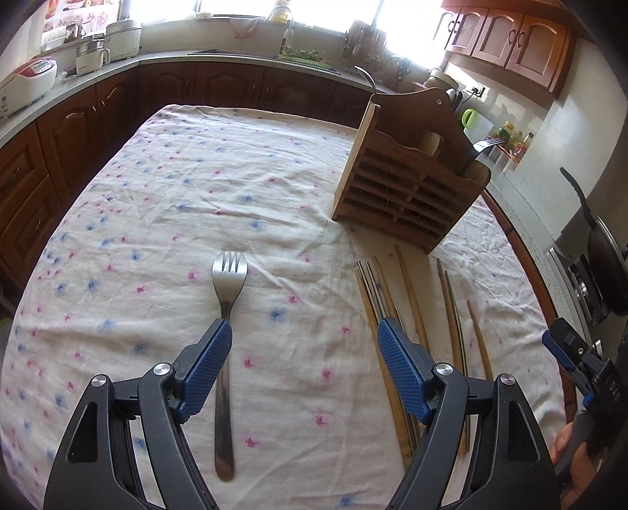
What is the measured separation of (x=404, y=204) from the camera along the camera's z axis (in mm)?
243

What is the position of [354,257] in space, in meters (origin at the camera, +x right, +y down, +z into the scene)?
(0.054, 0.000, 0.247)

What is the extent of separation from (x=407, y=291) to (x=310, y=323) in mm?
117

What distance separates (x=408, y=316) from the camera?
218mm

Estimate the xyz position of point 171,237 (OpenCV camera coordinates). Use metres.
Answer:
(-0.123, -0.019, 0.205)

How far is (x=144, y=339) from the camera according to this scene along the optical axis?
0.472ft

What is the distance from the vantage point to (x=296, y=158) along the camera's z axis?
344mm

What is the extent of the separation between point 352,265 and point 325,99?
111.8cm

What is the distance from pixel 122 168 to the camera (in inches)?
9.82

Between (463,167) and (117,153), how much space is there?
0.485m

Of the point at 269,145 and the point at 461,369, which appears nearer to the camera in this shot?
the point at 461,369

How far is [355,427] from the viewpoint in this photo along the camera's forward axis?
0.469 feet

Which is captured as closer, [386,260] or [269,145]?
[386,260]

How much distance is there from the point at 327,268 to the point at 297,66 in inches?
43.91

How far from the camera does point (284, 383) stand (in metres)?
0.155

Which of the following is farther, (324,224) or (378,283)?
(324,224)

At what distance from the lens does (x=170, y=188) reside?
0.244 metres

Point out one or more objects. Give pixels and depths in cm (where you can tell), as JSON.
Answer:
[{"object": "flowered tablecloth", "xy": [165, 188], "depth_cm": 24.2}, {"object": "wooden utensil holder", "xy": [408, 196], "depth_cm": 23.6}, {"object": "fork", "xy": [228, 314]}]
